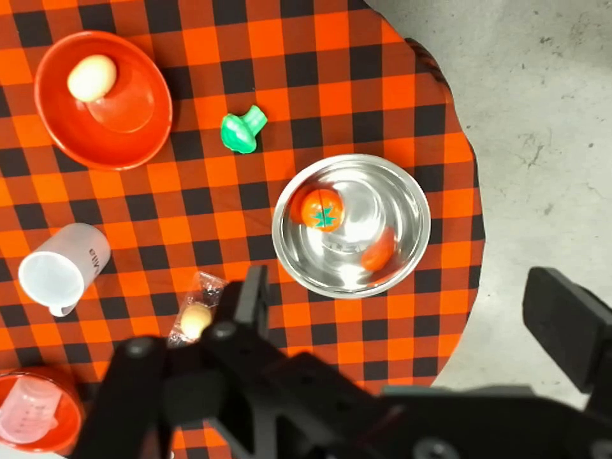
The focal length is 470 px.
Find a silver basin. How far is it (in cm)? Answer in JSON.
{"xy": [366, 192], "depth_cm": 64.1}
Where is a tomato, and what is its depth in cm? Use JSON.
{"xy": [322, 210], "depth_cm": 62.0}
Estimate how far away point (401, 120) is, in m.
0.61
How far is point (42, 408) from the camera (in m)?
0.73
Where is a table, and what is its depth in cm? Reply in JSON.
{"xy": [204, 216], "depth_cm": 66.8}
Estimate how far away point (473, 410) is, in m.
0.09
